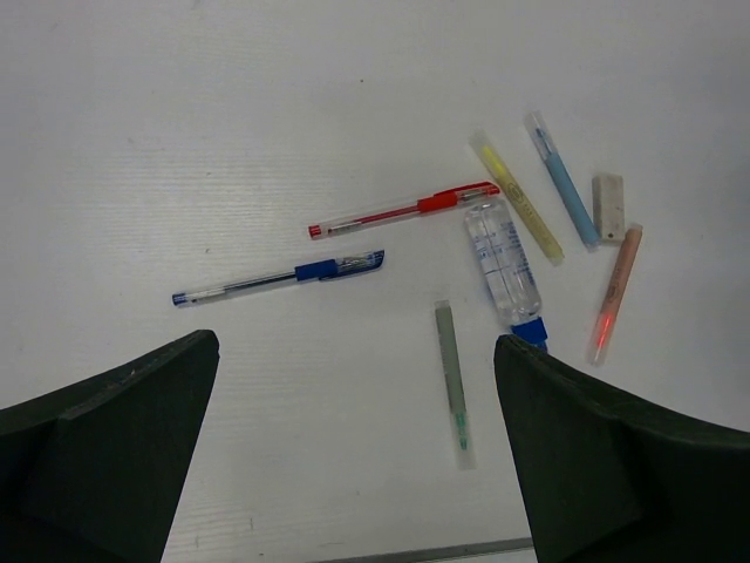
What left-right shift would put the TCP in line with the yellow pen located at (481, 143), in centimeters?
right: 9 centimeters

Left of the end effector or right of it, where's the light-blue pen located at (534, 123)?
right

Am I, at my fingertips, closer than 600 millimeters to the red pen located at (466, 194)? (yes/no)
yes

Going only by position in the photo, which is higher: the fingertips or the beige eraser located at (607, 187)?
the beige eraser located at (607, 187)

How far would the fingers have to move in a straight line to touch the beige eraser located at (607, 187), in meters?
0.31 meters

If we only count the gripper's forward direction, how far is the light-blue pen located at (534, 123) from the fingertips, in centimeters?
26 centimeters

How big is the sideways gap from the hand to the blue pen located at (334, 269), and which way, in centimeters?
left: 2 centimeters

